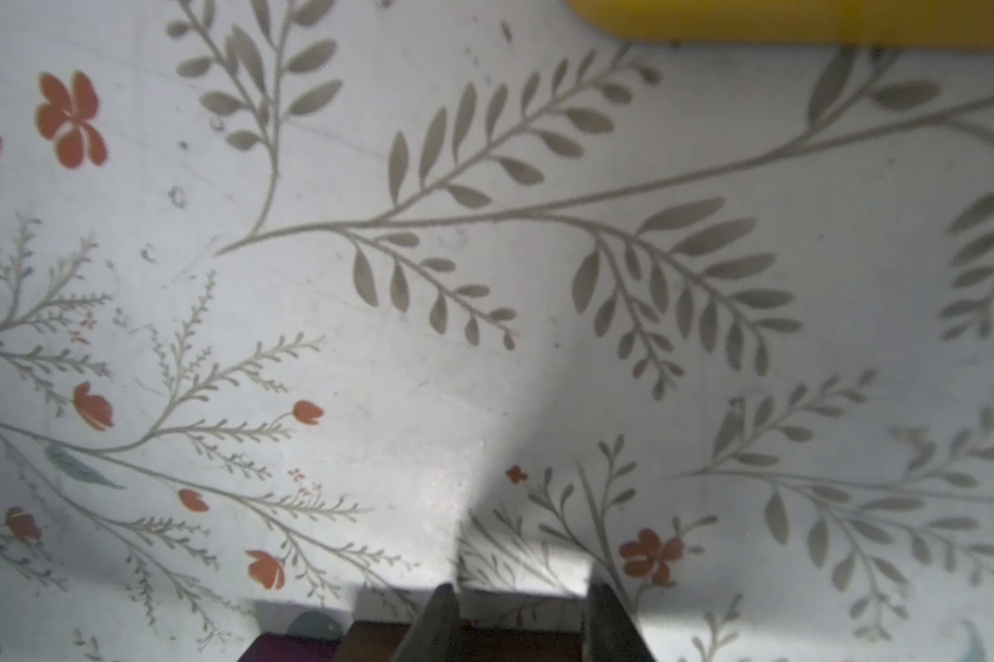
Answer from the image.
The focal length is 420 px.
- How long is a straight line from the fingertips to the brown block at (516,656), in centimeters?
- 1.1cm.
